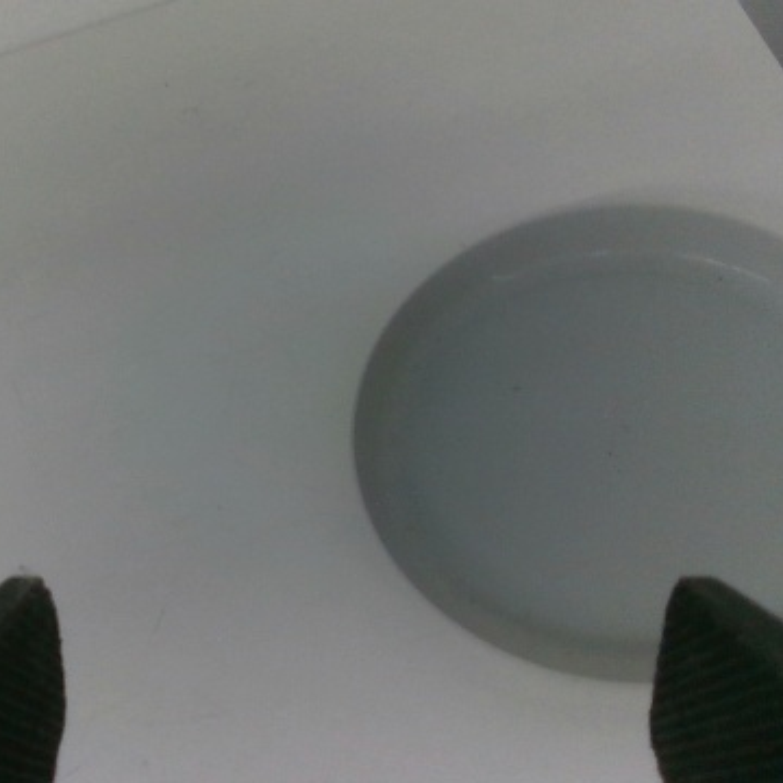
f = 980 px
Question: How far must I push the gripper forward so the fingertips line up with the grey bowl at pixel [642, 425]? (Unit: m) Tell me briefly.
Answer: 0.231 meters along the approach axis.

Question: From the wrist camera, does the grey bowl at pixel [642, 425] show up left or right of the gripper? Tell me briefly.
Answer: Right.

